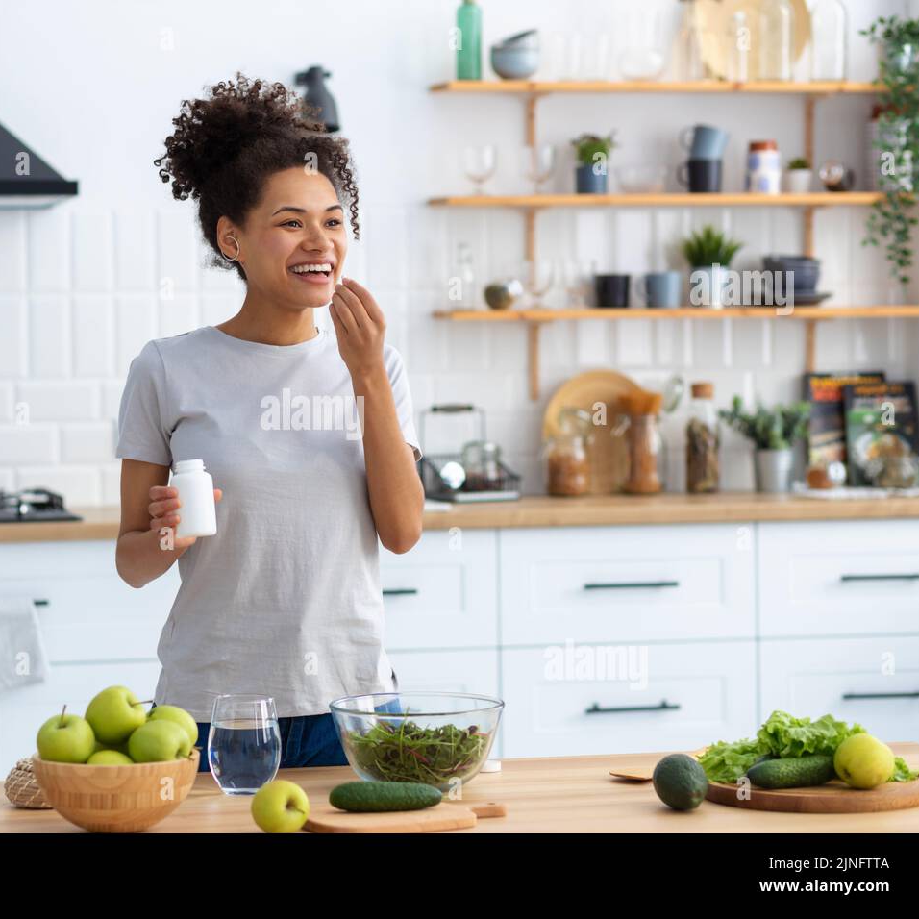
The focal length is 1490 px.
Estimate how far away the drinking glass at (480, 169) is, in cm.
405.1
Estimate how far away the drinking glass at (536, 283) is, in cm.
408.2
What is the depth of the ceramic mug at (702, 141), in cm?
412.1
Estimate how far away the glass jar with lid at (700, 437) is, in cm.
414.5
